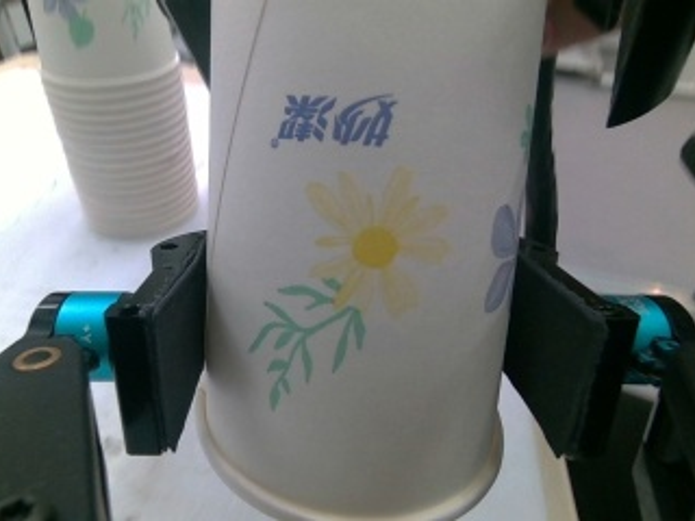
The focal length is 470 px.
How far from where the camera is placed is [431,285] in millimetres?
64

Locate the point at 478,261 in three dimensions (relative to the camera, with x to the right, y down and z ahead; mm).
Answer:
(17, 0, 65)

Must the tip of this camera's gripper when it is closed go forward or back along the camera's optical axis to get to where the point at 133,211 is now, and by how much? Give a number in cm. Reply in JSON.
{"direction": "forward", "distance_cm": 14.9}

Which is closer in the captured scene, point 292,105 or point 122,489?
point 292,105

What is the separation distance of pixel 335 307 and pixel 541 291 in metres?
0.034

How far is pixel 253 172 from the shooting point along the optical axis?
64 millimetres

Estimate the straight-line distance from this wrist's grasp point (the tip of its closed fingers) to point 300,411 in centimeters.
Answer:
4.8

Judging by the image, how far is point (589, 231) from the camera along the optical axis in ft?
4.794

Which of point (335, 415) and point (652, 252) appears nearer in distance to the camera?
point (335, 415)

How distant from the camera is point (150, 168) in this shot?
0.827ft

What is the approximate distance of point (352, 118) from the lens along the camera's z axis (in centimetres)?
5.9

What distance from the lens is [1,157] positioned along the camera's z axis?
1.117ft

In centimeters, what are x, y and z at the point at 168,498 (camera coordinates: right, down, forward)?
(-6.5, 8.6, 16.4)

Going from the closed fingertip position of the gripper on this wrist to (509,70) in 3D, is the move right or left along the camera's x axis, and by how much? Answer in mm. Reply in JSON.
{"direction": "right", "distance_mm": 21}

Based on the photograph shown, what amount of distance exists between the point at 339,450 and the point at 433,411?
1.5 centimetres

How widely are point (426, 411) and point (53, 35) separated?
0.239 meters

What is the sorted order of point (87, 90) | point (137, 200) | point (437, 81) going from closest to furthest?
point (437, 81) → point (87, 90) → point (137, 200)

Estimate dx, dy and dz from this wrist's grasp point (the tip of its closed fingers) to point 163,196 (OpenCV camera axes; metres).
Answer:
(-0.107, -0.045, 0.152)

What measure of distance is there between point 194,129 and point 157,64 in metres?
0.174

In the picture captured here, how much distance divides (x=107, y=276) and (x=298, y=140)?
22.7 cm

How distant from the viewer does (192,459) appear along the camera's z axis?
0.578ft

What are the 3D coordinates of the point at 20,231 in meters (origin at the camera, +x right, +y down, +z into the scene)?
(-0.202, -0.018, 0.273)

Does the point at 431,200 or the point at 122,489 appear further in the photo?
the point at 122,489

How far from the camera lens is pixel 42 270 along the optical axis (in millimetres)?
248

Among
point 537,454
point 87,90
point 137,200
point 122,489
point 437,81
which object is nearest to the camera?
point 437,81

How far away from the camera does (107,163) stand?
24.3 cm

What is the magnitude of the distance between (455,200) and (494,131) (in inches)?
0.40
